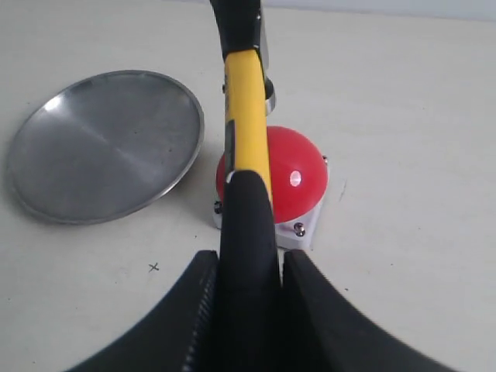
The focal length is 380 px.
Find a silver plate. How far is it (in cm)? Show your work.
Location: (112, 142)
Edges: (15, 192), (197, 101)
Size in pixels = √((197 - 15)² + (192 - 101)²) = 203 px
Real size ≈ 19.8 cm
Depth = focal length × real size / size in pixels = 380 × 19.8 / 203 = 37.1 cm
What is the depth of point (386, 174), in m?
0.362
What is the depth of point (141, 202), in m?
0.347
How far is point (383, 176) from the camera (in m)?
0.361
